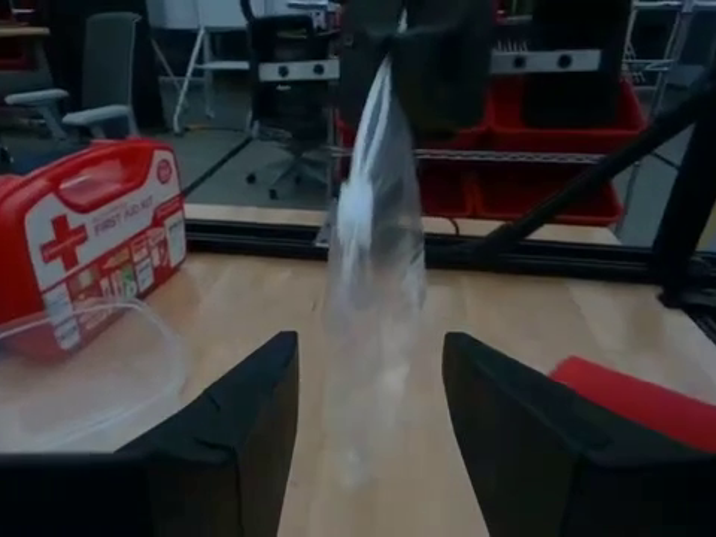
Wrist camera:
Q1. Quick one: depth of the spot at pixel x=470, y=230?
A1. approx. 71.1 cm

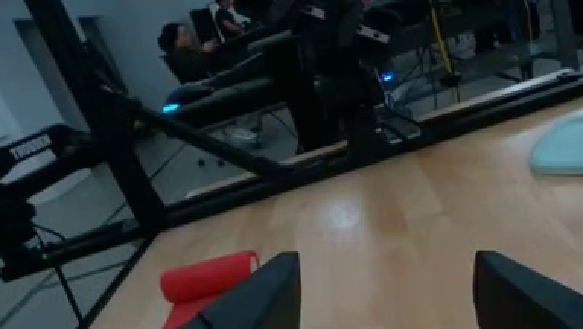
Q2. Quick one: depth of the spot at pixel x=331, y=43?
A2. approx. 58.7 cm

